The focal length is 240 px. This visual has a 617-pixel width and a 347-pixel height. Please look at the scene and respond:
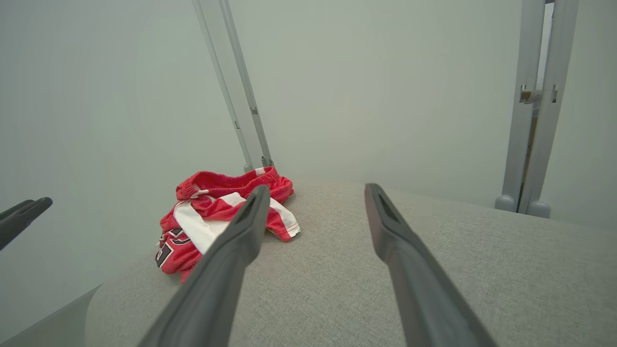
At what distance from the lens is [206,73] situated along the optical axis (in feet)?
3.333

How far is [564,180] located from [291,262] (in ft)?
2.012

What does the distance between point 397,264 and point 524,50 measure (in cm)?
62.3

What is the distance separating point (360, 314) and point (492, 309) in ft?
0.406

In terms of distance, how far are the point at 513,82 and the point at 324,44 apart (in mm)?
521

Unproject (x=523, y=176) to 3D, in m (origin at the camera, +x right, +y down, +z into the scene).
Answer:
(0.508, 0.011, 0.556)

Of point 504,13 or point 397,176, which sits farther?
point 397,176

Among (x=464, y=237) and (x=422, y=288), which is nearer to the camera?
(x=422, y=288)

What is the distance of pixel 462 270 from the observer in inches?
10.41

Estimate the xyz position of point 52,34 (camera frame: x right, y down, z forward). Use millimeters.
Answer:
(-782, -417, 668)

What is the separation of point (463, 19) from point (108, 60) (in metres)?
1.050

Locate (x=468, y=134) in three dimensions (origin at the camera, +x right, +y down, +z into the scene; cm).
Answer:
(39.9, -9.4, 59.4)

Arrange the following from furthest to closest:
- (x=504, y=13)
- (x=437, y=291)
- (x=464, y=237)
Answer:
(x=504, y=13) > (x=464, y=237) > (x=437, y=291)

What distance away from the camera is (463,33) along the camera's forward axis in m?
0.518

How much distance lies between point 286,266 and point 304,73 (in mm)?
734

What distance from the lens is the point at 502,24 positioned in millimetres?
468

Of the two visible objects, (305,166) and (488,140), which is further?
(305,166)

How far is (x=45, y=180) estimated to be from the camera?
0.706 meters

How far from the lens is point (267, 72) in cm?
100.7

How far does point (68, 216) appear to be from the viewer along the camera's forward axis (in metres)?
0.758

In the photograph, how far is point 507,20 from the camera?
461 millimetres

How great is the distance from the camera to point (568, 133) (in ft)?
1.530

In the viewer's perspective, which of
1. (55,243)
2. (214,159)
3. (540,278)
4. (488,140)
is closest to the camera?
(540,278)
